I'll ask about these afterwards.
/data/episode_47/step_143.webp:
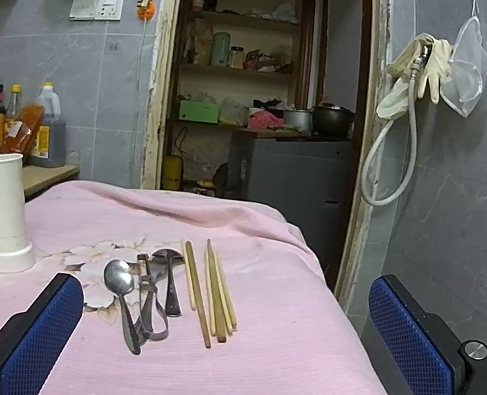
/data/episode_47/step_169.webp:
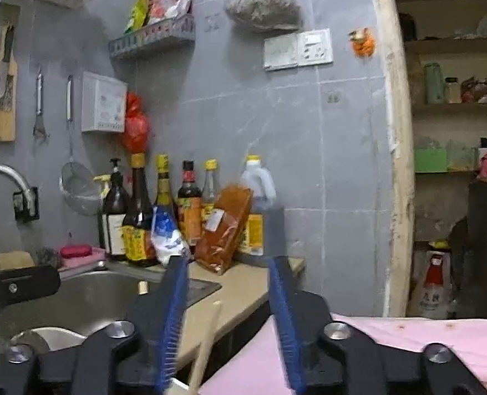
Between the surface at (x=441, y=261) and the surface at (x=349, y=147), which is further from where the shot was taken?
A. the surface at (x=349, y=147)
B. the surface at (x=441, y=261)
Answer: B
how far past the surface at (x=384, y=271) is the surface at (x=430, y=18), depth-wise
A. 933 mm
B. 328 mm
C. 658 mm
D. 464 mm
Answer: A
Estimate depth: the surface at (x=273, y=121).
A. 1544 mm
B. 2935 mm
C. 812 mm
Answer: C
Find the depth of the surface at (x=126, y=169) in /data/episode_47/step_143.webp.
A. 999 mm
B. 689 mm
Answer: A
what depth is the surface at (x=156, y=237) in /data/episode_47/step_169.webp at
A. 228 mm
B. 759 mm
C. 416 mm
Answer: B
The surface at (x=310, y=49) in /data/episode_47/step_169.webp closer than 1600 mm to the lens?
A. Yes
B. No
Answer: A
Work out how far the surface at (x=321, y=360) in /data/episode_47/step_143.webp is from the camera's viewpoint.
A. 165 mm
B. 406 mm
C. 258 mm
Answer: C
